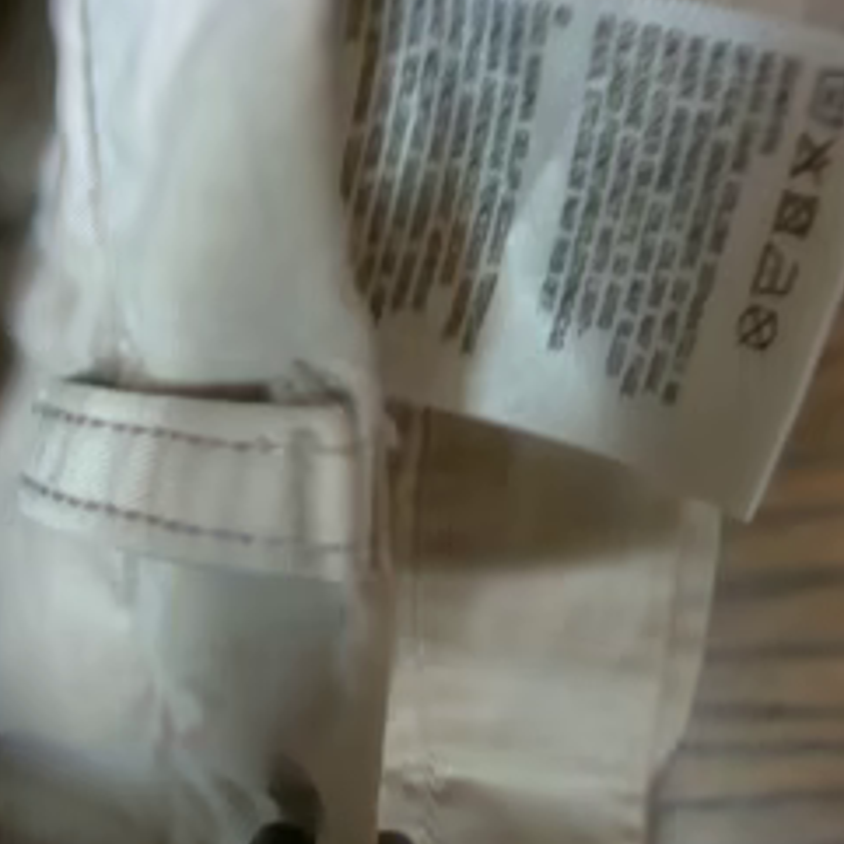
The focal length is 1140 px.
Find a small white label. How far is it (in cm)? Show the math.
Pixel: (614, 138)
Edges: (345, 163), (842, 287)
Apparent span = √((842 − 345)² + (287 − 163)²) = 512 px
Actual span ≈ 5.7 cm
Distance = focal length × actual span / apparent span = 1140 × 5.7 / 512 = 12.7 cm
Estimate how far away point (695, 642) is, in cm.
14.3
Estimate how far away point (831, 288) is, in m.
0.126
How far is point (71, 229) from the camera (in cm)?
13.4
